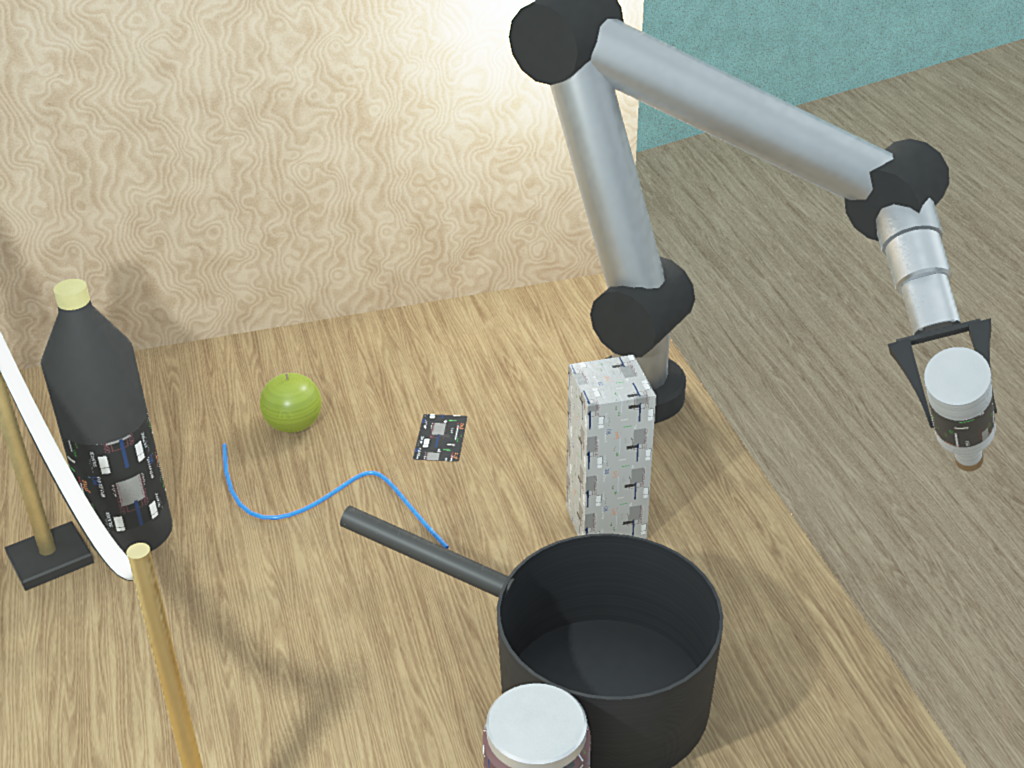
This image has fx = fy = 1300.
Question: Compute the depth of point (865,537) in camera coordinates. Reply in plain English.
Answer: That's 2.69 metres.

Question: Say how far the box near (609,446) is from the bottle near (961,404). Reply in plain English.
Answer: Looks like 0.34 metres.

Question: Can you tell me whether the bottle near (961,404) or point (865,593) is closer to the camera? Reply in plain English.
Answer: Going with the bottle near (961,404).

